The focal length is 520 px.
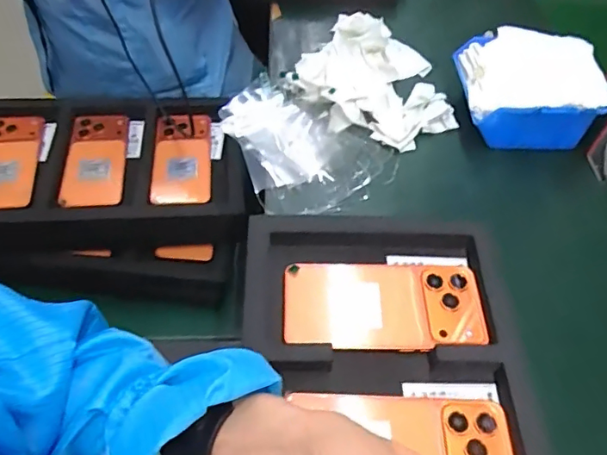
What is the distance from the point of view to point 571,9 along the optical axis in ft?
2.549

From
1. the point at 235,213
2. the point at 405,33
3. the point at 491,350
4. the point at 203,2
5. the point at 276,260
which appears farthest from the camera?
the point at 203,2

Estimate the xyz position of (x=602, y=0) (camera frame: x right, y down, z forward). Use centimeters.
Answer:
(46.1, -35.0, 78.6)

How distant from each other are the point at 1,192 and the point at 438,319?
535 millimetres

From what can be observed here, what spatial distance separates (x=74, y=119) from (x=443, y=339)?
56.4 centimetres

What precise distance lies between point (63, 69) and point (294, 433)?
79.6 centimetres

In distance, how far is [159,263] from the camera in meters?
0.663

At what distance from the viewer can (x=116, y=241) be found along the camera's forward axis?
0.653 m

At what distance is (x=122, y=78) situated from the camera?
0.852m

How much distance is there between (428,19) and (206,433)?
63.3 centimetres

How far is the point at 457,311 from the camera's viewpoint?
0.430 metres

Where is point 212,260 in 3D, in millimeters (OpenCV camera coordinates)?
(-118, 42, 672)

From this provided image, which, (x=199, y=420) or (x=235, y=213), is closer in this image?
(x=199, y=420)

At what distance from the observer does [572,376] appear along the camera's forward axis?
0.432m

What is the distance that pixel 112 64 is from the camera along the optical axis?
834 mm

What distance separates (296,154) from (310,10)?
0.274 m

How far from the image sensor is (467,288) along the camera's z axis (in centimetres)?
44.0

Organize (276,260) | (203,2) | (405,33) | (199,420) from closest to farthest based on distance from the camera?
(199,420)
(276,260)
(405,33)
(203,2)

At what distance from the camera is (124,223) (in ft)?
2.056

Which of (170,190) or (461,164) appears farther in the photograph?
(170,190)

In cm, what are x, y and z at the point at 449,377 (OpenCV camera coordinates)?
(11.5, 11.7, 41.3)

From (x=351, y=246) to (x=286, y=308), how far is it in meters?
0.087

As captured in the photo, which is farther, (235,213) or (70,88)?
(70,88)
